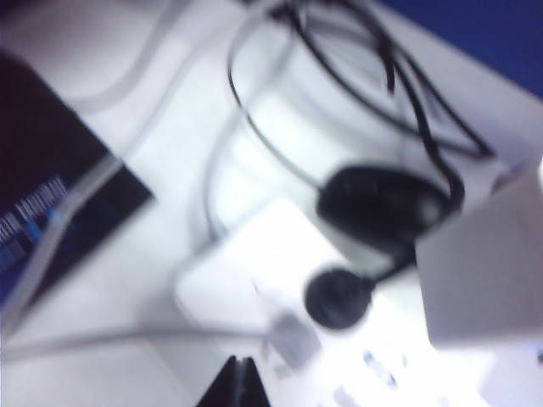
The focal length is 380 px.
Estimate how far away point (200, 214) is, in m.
0.26
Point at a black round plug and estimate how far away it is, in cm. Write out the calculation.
Pixel: (338, 294)
Edge pixels: (307, 287), (365, 310)
Size in pixels = √((365 - 307)² + (310 - 287)²) = 62 px
Physical size ≈ 3.4 cm
Depth = focal length · physical size / size in pixels = 380 · 3.4 / 62 = 20.8 cm
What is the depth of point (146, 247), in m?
0.25
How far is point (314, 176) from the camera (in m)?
0.29
